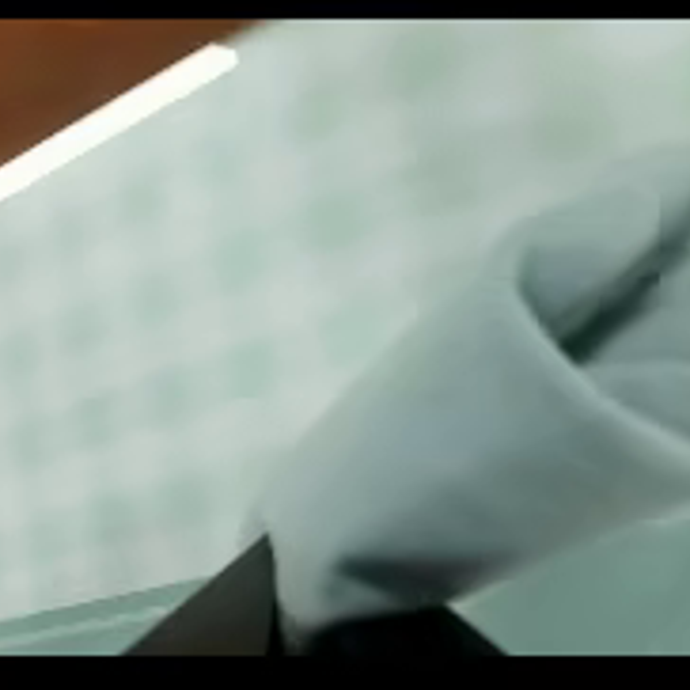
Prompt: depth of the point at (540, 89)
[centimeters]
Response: About 51.9 cm.

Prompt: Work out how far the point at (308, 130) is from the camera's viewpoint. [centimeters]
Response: About 59.7 cm.

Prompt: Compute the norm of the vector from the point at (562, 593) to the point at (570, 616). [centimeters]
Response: About 1.4 cm.

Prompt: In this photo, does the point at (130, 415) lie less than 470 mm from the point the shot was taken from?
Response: No.

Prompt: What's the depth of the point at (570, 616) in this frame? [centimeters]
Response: About 50.9 cm.

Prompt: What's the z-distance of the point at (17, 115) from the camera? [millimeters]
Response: About 694 mm.

